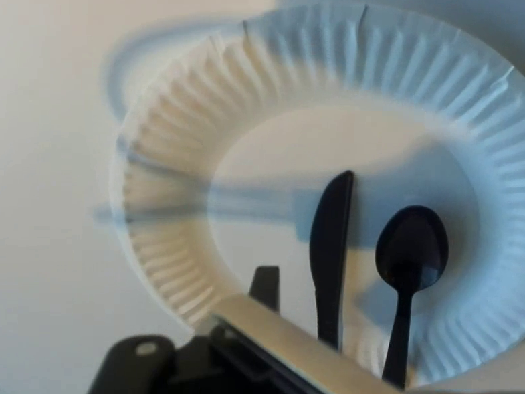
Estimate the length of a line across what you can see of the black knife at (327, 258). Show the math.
True span ≈ 1.9 cm
Edge pixels: (309, 257), (345, 260)
Apparent span = √((345 − 309)² + (260 − 257)²) = 36 px
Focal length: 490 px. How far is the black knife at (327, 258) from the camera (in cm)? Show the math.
Depth = focal length × true span ÷ apparent span = 490 × 1.9 ÷ 36 = 25.9 cm
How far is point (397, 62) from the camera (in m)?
0.19
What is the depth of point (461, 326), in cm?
27.2
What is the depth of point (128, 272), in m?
0.30
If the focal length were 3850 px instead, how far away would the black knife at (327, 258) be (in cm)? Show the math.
Depth = focal length × true span ÷ apparent span = 3850 × 1.9 ÷ 36 = 203.2 cm
